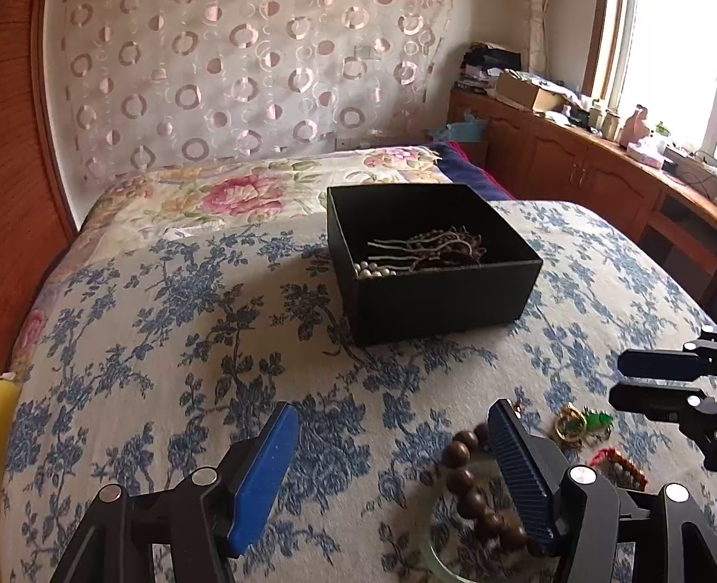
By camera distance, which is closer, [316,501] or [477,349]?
[316,501]

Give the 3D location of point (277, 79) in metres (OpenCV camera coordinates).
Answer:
(-0.480, -1.194, 1.677)

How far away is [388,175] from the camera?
1197mm

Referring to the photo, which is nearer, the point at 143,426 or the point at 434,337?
the point at 143,426

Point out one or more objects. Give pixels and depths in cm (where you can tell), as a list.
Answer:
- brown wooden bead bracelet [475, 495]
- red beaded string [622, 463]
- pale green bangle [452, 568]
- black open box [435, 266]
- floral quilt [236, 192]: 108.7 cm

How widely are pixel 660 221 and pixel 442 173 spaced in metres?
0.87

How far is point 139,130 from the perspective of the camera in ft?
5.11

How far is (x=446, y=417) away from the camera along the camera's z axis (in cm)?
18.5

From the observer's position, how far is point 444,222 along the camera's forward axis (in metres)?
0.32

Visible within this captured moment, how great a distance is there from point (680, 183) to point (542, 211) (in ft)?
4.03

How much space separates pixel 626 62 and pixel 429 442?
2239 mm

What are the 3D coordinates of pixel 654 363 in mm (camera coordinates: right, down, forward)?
(172, 39, 146)

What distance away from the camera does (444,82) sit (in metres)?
1.93

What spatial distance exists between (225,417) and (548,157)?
67.70 inches

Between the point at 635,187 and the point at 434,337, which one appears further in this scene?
the point at 635,187

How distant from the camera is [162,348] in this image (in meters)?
0.22

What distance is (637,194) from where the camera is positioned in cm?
99.2

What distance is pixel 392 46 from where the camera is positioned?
1.69m
